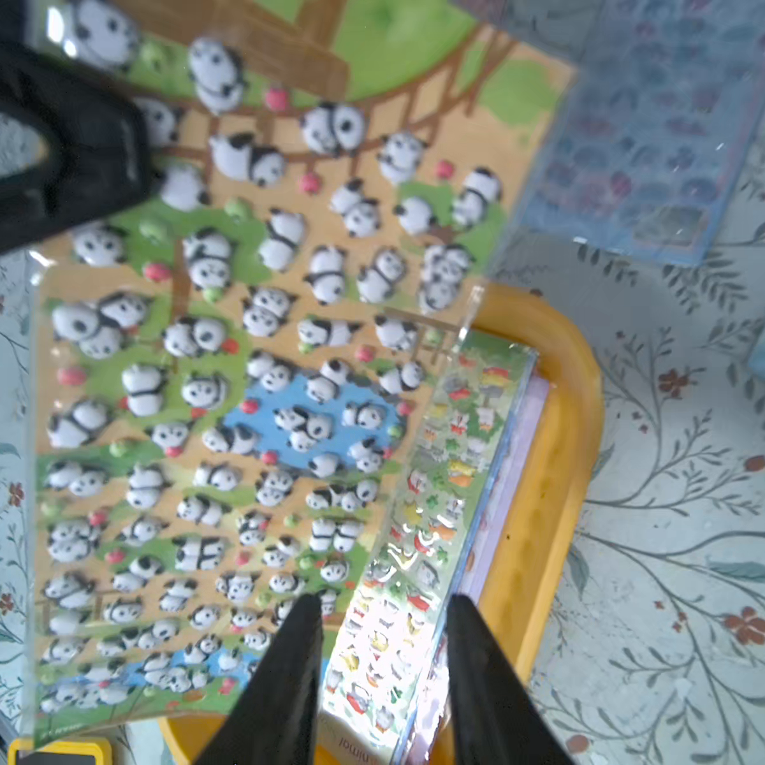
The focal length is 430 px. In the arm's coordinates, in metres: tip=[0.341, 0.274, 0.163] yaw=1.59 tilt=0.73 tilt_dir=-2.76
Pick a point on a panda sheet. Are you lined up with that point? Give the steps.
Panda sheet: pixel (225, 396)
Going straight down, the gripper lands at: (465, 539)
Gap right in the image ≈ -0.039 m
Gap up in the image ≈ 0.047 m
Image right, in the arm's axes = (cos(yaw), sin(yaw)) = (cos(1.59), sin(1.59)) = (-0.019, 1.000)
Image up, in the arm's axes = (-sin(yaw), cos(yaw)) = (-1.000, -0.019)
Move = gap right · image right + gap up · image up = -0.039 · (-0.019, 1.000) + 0.047 · (-1.000, -0.019) = (-0.046, -0.040) m
Target = tip + move = (0.341, 0.274) + (-0.046, -0.040) = (0.295, 0.234) m
Length of the move = √((-0.046)² + (-0.040)²) = 0.061 m
Lined up (within 0.02 m)? 0.061 ≥ 0.02, so no
